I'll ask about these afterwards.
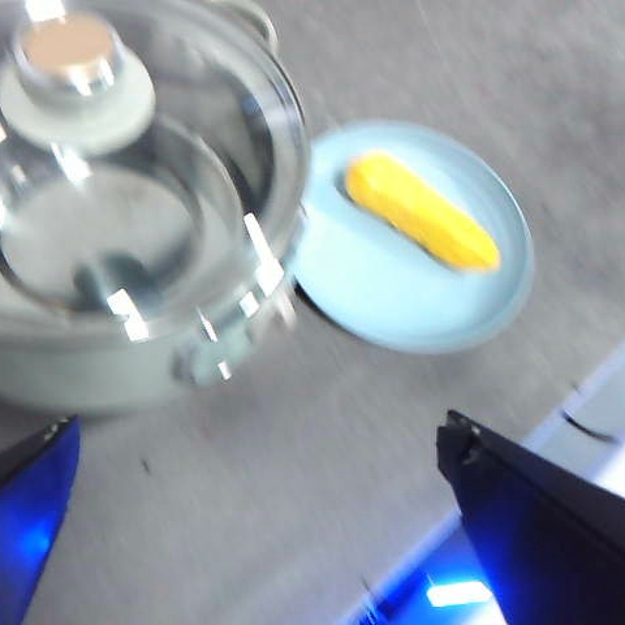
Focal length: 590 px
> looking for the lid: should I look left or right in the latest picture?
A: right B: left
B
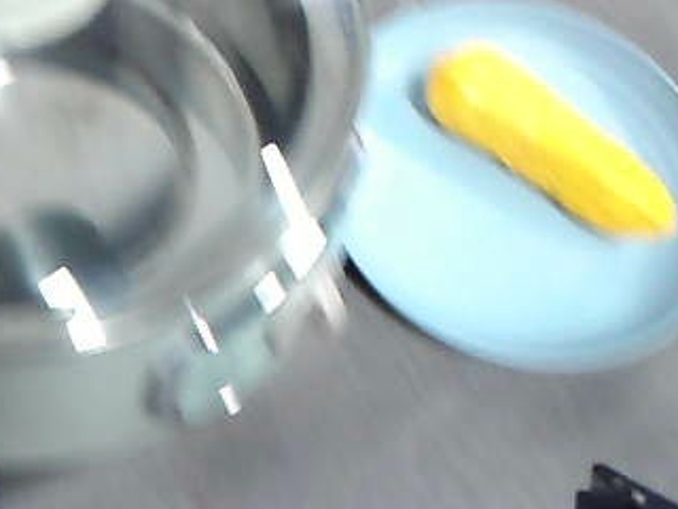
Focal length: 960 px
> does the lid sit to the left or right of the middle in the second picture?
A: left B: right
A
